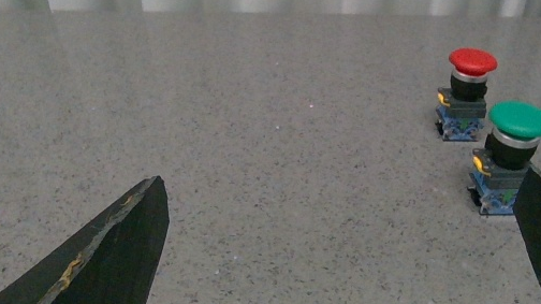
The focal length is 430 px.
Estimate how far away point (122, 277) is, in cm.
7.9
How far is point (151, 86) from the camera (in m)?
0.469
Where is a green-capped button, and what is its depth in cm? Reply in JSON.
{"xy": [518, 119], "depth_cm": 27.6}
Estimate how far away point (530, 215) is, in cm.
9.5
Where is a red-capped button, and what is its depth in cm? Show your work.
Pixel: (473, 62)
Edge pixels: (450, 61), (496, 61)
Apparent size = 496 - 450 = 46 px
Physical size ~ 3.6 cm
Depth = focal length * physical size / apparent size = 430 * 3.6 / 46 = 33.7 cm
